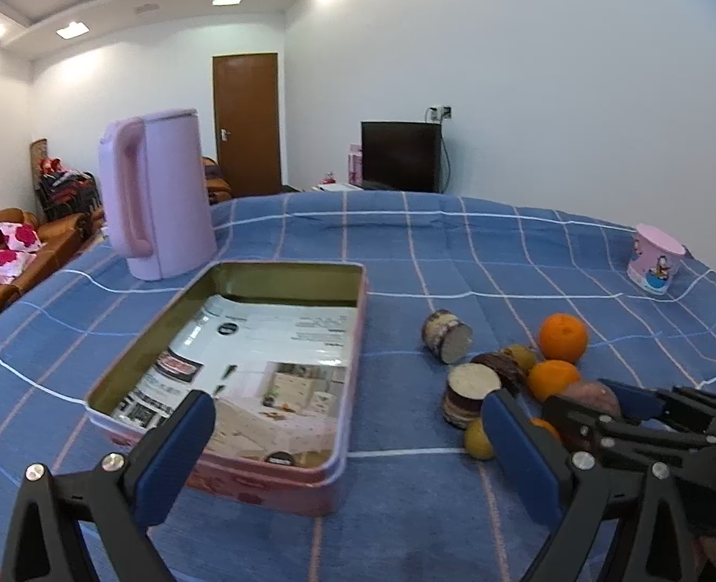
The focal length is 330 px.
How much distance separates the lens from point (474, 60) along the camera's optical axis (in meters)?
1.267

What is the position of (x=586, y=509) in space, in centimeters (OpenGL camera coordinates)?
(5.0, -4.6, -4.4)

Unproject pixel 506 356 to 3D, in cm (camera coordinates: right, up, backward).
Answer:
(10.1, -4.4, -20.0)

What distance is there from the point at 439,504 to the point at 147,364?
0.696 feet

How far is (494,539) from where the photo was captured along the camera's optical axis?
0.115 metres

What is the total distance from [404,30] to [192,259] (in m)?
2.126

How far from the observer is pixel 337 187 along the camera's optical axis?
2291 mm

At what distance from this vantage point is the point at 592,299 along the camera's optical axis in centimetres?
32.7

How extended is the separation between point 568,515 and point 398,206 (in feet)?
1.480

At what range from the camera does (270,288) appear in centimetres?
30.4

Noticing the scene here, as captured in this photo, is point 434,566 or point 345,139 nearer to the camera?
point 434,566

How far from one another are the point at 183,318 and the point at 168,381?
0.061 m

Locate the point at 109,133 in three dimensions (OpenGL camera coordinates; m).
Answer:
(-0.254, 0.167, -0.231)

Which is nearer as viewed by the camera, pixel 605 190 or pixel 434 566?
pixel 434 566

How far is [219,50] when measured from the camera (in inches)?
119.48

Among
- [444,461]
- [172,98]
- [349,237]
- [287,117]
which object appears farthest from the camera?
[287,117]

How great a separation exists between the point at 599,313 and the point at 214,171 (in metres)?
3.674

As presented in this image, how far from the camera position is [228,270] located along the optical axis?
297mm

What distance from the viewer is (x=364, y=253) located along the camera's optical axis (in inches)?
16.65

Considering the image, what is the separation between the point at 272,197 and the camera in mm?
483

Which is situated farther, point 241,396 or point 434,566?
point 241,396

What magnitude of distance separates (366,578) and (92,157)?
15.050 feet

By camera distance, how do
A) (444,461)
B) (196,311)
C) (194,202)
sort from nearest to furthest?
(444,461)
(196,311)
(194,202)
